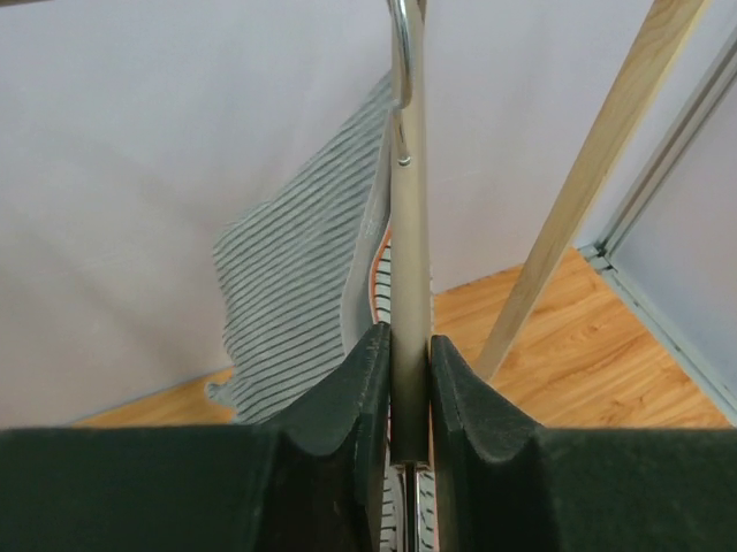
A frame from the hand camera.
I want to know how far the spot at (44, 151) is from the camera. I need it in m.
0.350 metres
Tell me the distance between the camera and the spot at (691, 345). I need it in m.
0.775 metres
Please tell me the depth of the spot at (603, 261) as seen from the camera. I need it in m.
0.860 metres
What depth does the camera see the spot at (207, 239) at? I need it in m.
0.471 metres
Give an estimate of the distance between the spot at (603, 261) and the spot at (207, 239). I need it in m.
0.691 metres
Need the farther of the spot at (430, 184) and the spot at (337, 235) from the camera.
the spot at (430, 184)
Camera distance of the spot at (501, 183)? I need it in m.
0.609 metres
